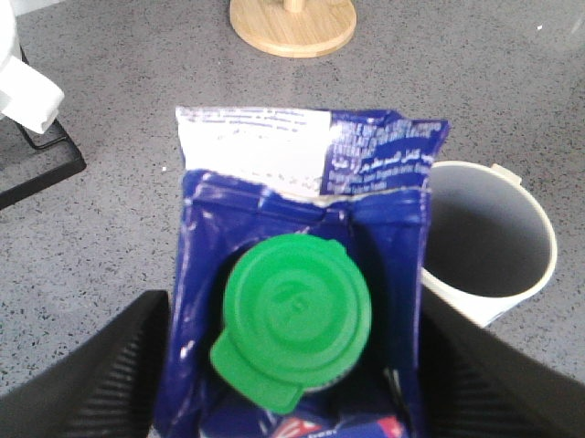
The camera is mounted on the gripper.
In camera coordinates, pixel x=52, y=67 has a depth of 41 centimetres.
